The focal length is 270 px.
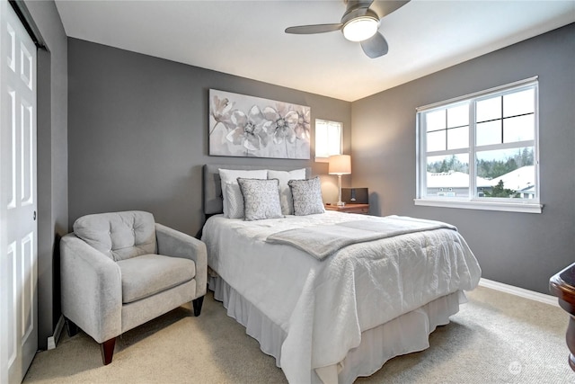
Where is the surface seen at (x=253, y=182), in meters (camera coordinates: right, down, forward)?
(-0.37, -0.11, 2.92)

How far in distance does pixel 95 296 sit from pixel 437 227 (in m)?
2.39

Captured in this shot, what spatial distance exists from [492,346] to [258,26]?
3.06 m

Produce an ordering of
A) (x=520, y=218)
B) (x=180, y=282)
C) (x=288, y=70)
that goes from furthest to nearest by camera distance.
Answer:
(x=288, y=70), (x=520, y=218), (x=180, y=282)

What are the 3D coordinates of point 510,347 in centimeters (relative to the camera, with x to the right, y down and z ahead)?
(152, 106, 183)

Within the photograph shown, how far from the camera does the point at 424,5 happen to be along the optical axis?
2.12 m

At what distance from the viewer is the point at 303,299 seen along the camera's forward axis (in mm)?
1369

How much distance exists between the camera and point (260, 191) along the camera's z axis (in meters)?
2.88

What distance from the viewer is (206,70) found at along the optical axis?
3246mm

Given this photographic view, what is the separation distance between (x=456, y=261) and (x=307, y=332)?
1393 mm

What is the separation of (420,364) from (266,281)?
3.51ft

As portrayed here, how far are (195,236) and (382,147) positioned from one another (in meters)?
2.96

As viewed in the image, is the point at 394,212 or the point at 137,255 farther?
the point at 394,212

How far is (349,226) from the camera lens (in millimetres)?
2057

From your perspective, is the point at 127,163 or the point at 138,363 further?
the point at 127,163

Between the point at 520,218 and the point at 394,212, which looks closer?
the point at 520,218

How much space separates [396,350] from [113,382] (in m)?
1.68

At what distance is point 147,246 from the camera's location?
2484mm

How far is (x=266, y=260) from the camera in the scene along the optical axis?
1.80 metres

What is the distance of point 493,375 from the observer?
5.15 feet

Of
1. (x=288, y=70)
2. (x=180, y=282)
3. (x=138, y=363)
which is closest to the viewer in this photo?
(x=138, y=363)

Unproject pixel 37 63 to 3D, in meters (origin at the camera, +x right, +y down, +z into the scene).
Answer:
(-1.69, -0.87, 1.82)

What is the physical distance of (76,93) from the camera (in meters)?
2.56
